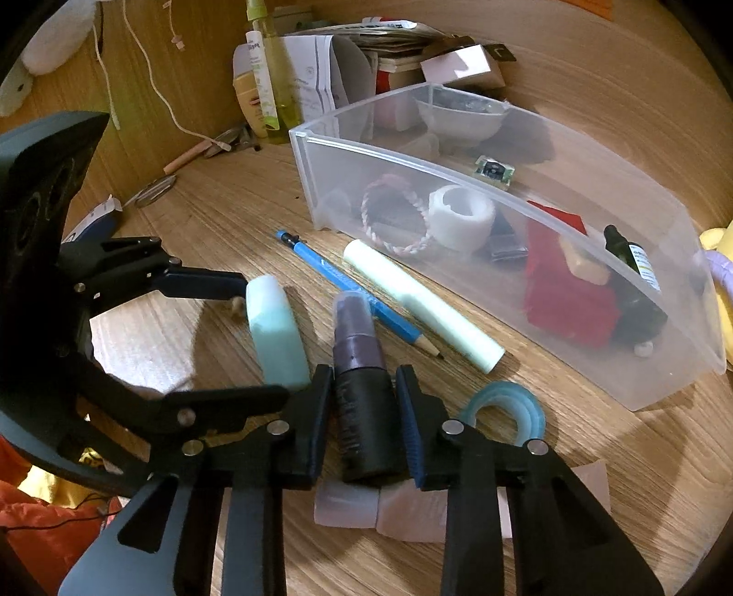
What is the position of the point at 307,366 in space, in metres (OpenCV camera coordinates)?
(-0.026, 0.030, 0.137)

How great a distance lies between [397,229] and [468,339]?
6.9 cm

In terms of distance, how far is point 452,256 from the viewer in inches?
5.36

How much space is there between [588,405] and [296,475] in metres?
0.149

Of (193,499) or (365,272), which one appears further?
(365,272)

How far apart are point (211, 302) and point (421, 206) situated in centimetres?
14.3

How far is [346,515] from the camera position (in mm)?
84

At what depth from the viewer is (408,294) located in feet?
0.483

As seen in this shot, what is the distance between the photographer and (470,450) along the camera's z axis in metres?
0.067

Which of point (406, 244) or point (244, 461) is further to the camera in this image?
point (406, 244)

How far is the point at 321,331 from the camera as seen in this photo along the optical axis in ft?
0.500

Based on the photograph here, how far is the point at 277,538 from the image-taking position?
45 mm

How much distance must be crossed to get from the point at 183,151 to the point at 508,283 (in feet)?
1.466

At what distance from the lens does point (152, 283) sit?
0.123m

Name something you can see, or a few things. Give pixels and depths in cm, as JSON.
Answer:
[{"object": "dark spray bottle", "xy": [362, 381], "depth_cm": 10.9}]

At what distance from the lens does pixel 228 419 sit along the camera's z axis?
97 millimetres

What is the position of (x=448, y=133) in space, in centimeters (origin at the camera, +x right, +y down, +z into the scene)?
(8.4, -16.5, 22.8)

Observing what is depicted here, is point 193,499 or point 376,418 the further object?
point 376,418
